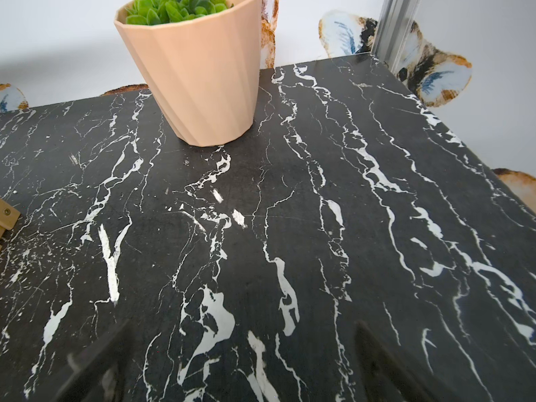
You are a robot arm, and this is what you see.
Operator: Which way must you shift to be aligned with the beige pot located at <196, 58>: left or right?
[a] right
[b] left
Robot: [b]
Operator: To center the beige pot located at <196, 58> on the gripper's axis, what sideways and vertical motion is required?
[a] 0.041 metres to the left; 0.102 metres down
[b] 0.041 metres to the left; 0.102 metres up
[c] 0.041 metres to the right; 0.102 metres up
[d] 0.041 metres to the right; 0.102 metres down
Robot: [b]
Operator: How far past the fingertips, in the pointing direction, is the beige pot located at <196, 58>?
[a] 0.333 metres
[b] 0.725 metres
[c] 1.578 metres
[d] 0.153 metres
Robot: [d]
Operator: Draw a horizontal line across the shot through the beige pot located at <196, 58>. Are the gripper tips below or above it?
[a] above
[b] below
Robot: [b]
